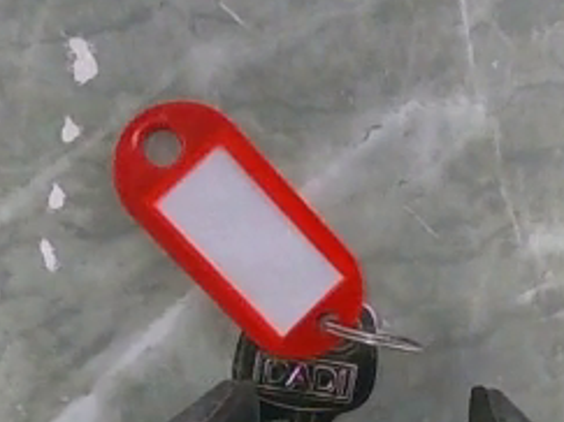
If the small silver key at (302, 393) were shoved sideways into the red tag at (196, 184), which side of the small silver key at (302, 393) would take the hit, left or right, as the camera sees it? Left.
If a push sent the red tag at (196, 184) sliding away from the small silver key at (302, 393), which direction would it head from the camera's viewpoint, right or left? Left.
